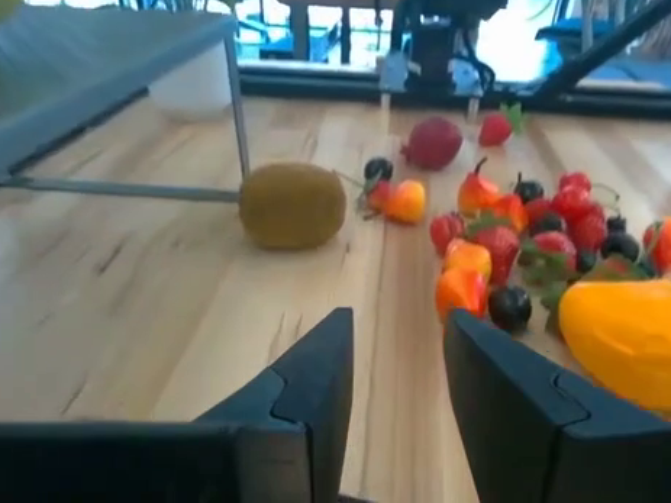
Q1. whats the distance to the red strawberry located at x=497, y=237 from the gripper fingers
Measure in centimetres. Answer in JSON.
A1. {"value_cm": 19.9}

